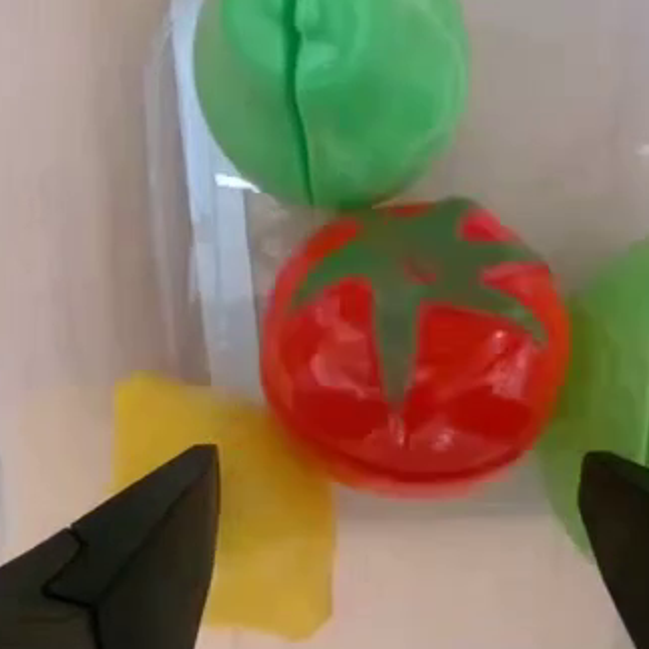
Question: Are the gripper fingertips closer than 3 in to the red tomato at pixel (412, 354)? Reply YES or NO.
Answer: YES

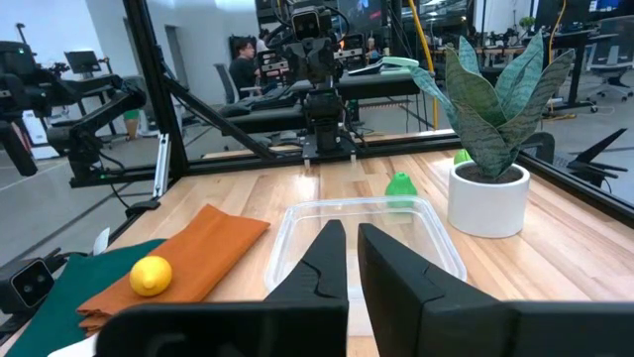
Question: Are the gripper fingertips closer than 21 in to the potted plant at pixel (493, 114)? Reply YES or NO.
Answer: YES

